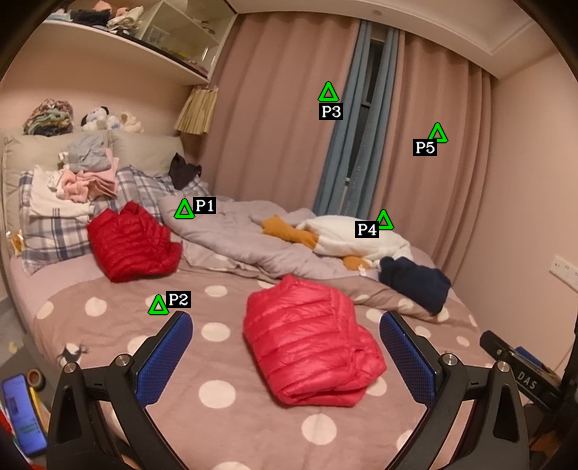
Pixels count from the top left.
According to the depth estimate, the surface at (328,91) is 127 cm from the camera.
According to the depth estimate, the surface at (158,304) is 51 cm from the camera.
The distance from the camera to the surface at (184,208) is 101 cm.
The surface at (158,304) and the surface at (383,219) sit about 139 cm from each other.
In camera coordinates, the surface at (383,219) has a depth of 141 cm.
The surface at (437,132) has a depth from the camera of 114 cm.
